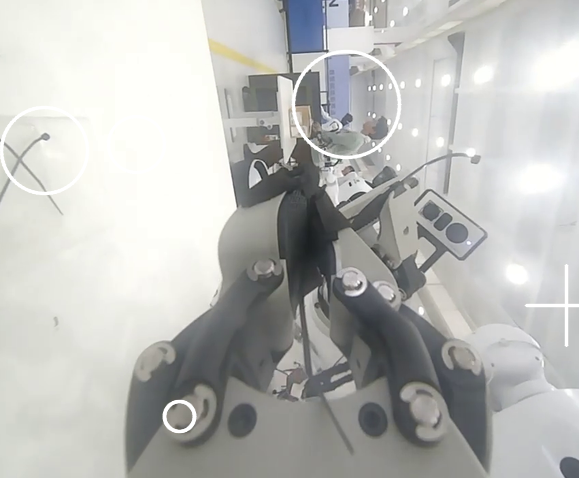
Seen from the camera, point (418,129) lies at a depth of 6.2 m.
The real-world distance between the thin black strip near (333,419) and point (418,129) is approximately 7.3 m.
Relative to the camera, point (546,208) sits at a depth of 3.6 m.
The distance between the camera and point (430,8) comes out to 5.1 m.
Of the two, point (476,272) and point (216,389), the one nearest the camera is point (216,389).
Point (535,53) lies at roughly 3.5 m from the camera.
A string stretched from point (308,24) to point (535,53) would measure 3.9 m.
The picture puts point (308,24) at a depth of 5.4 m.
